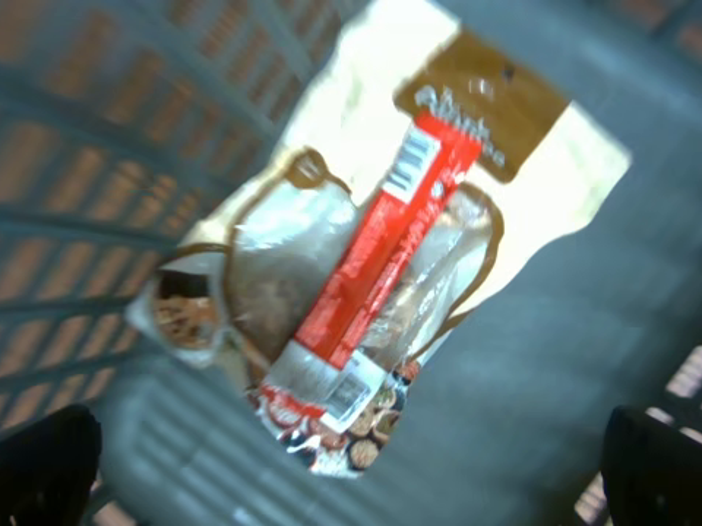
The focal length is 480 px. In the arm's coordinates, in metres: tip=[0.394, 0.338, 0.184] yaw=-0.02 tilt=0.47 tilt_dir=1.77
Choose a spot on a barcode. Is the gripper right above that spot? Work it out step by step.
Barcode: at (420, 148)
Going straight down, the gripper lands at: (370, 337)
Offset right in the image ≈ 0.022 m
Offset up in the image ≈ 0.090 m
Image right, in the arm's axes = (cos(yaw), sin(yaw)) = (cos(-0.02), sin(-0.02)) = (1.000, -0.020)
Image up, in the arm's axes = (-sin(yaw), cos(yaw)) = (0.020, 1.000)
Move = offset right × image right + offset up × image up = 0.022 × (1.000, -0.020) + 0.090 × (0.020, 1.000) = (0.024, 0.090) m
Goal = tip + move = (0.394, 0.338) + (0.024, 0.090) = (0.418, 0.428) m
Distance to move = √(0.024² + 0.090²) = 0.093 m
Lined up (within 0.02 m)? 0.093 ≥ 0.02, so no
